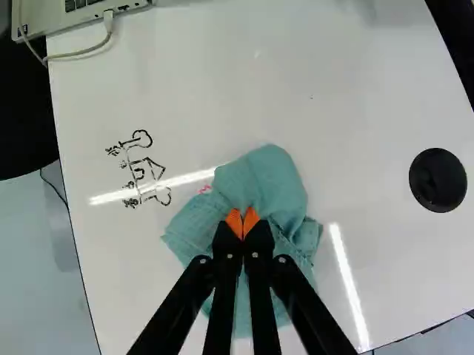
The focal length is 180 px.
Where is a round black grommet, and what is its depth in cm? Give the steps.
Location: (438, 180)
Edges: (438, 148), (438, 212)
Apparent span = 212 − 148 = 64 px
True span ≈ 9.1 cm
Depth = focal length × true span ÷ apparent span = 180 × 9.1 ÷ 64 = 25.6 cm
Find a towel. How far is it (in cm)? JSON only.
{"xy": [267, 181], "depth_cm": 20.6}
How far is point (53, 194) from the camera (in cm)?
101.1
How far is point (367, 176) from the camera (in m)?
0.24
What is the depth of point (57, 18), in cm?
24.3
